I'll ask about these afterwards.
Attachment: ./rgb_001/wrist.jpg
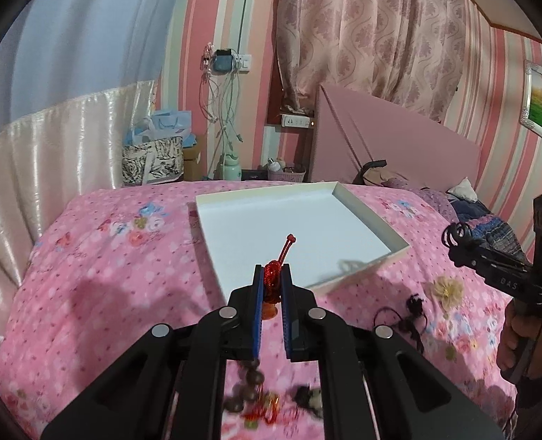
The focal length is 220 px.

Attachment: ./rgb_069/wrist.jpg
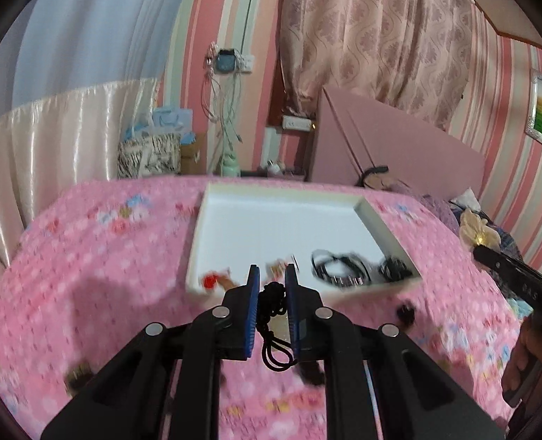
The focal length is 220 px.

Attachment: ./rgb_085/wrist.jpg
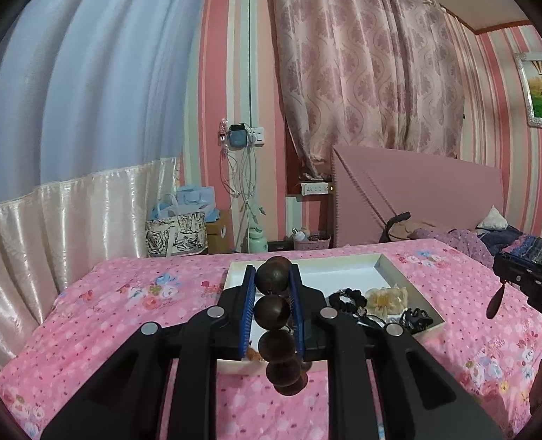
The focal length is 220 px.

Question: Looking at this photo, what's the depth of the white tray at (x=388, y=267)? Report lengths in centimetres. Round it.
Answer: 40 centimeters.

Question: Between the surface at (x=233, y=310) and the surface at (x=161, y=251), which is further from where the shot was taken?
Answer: The surface at (x=161, y=251).

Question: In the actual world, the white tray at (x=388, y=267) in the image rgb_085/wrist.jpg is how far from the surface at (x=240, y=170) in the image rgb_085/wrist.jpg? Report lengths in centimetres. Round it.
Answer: 86 centimeters.

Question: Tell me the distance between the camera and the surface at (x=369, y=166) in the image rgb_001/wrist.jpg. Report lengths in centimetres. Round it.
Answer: 109 centimeters.

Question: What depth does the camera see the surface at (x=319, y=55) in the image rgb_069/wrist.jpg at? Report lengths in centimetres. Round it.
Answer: 81 centimeters.

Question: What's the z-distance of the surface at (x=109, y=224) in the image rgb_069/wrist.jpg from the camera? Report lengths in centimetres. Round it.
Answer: 28 centimeters.

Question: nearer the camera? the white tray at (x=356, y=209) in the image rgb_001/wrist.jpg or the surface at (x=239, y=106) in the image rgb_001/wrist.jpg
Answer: The white tray at (x=356, y=209) in the image rgb_001/wrist.jpg.

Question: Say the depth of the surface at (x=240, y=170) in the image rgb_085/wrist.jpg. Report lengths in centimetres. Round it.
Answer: 108 centimeters.

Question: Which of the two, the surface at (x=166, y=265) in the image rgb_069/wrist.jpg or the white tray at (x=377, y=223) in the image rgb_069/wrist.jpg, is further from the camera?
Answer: The white tray at (x=377, y=223) in the image rgb_069/wrist.jpg.

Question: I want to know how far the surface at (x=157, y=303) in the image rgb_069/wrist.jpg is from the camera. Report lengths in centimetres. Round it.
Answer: 21 centimeters.

